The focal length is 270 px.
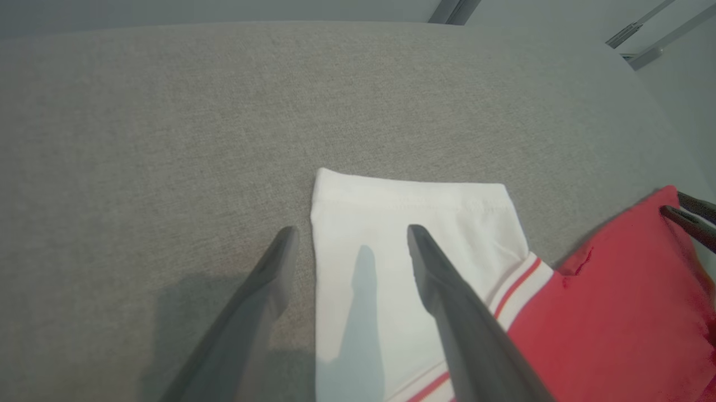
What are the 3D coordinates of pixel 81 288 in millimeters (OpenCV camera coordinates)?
(-106, 28, 100)

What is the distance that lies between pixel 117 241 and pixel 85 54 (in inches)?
4.40

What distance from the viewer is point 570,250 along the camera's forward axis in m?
0.23

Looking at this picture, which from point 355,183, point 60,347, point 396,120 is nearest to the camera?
point 60,347

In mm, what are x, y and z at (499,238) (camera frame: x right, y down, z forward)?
(99, 17, 191)

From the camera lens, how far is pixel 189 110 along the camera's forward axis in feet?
0.47

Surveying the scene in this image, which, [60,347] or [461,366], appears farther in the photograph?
[60,347]

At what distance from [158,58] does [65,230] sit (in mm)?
107

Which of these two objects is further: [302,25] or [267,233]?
[302,25]

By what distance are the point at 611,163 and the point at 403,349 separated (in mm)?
372

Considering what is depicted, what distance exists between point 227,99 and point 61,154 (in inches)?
3.17

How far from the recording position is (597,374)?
18.7 centimetres

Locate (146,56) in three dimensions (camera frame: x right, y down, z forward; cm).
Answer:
(-12.0, -9.1, 15.0)

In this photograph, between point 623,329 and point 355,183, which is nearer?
point 355,183

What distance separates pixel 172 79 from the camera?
150 millimetres

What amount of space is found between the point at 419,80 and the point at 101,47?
216 millimetres

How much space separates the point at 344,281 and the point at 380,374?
4.7 centimetres

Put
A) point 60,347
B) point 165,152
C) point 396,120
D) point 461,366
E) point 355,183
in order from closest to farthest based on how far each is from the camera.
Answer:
point 461,366
point 60,347
point 165,152
point 355,183
point 396,120

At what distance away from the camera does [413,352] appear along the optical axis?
140mm

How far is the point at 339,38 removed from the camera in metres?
0.22

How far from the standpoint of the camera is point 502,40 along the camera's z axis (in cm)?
33.8

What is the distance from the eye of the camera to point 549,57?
372mm

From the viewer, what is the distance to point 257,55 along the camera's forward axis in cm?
17.9
